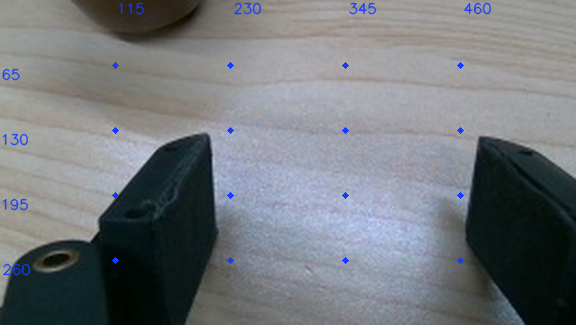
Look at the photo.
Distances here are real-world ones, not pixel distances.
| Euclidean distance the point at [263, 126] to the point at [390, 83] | 3.7 centimetres. |
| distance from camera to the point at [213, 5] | 14.2 centimetres. |
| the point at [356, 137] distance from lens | 11.9 centimetres. |
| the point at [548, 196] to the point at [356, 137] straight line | 5.6 centimetres. |
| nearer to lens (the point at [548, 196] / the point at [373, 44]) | The point at [548, 196]. |
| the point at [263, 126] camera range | 12.1 centimetres. |
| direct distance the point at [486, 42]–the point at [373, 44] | 3.3 centimetres. |
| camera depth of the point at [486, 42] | 13.3 centimetres. |
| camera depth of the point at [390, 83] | 12.7 centimetres. |
